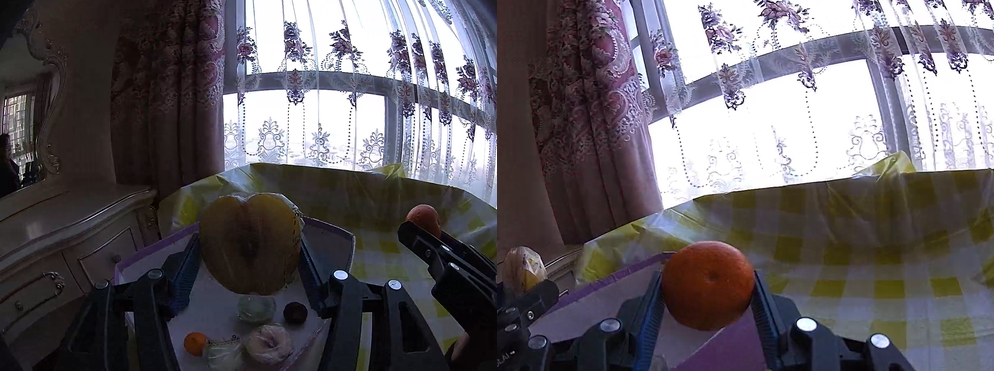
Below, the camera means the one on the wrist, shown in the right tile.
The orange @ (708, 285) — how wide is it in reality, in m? Maybe 0.039 meters.
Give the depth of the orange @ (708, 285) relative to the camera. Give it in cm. The orange @ (708, 285) sits about 9.9 centimeters away.
